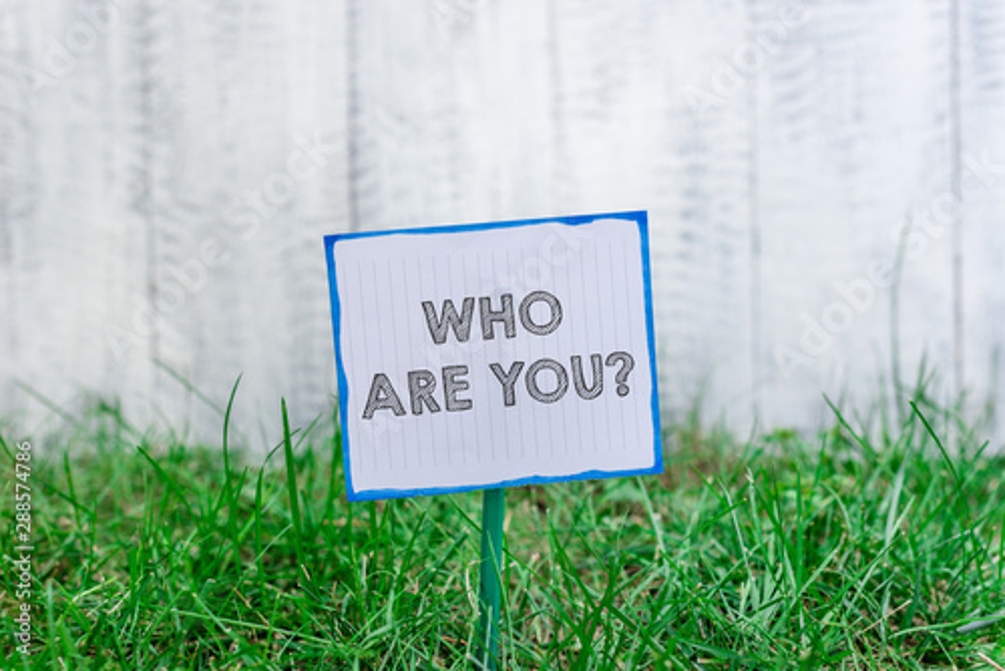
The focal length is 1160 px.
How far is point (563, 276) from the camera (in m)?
0.52
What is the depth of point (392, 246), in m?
0.51
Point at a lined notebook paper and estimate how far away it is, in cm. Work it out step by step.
Location: (495, 354)
Opposite edges: (338, 370), (652, 338)
Span in the image = √((652 − 338)² + (370 − 338)²) = 316 px
True span ≈ 14.0 cm
Depth = focal length × true span / span in the image = 1160 × 14.0 / 316 = 51.4 cm
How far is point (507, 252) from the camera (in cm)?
51.1
